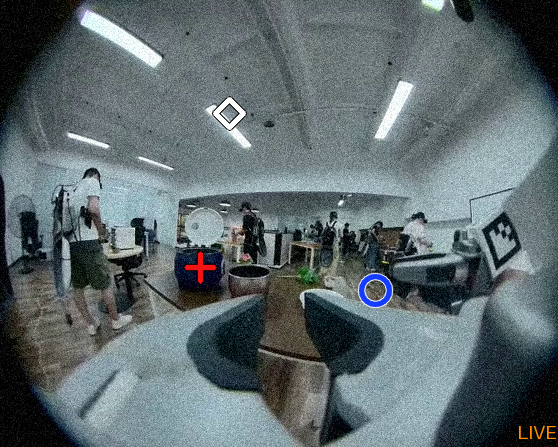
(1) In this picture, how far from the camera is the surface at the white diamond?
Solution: 2.31 meters
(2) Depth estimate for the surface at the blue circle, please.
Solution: 2.16 meters
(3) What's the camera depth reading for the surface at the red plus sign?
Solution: 0.60 meters
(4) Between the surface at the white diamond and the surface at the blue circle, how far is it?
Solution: 4.90 meters
